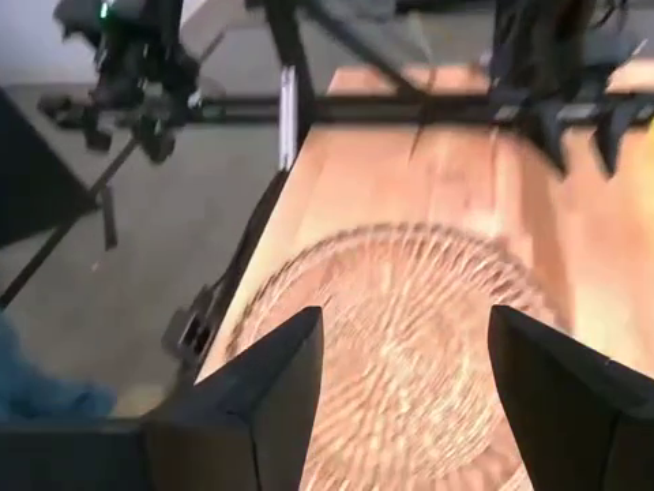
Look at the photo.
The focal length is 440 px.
**Question:** Checking: how far is point (525, 333) from my camera right now? In metres, please.
**Answer:** 0.082 m.

**Question:** How far off is point (113, 120) from whoever took this picture? In metres, please.
**Answer:** 0.685 m.

**Question:** How far is point (134, 81) to point (645, 171)? In metres, please.
**Answer:** 0.751 m.

**Question:** Estimate how far point (525, 333) lies from point (113, 120) in the physical scene. In metres, please.
**Answer:** 0.729 m.

**Question:** Depth to point (8, 164), please. In metres, please.
**Answer:** 1.825 m.

**Question:** Who's closer to the camera, point (568, 60) or point (111, 352)?
**Answer:** Point (568, 60).

**Question:** Estimate depth: point (645, 171). In metres, please.
**Answer:** 0.579 m.

**Question:** Give me the range from the camera to point (134, 81). In metres, please.
**Answer:** 0.680 m.

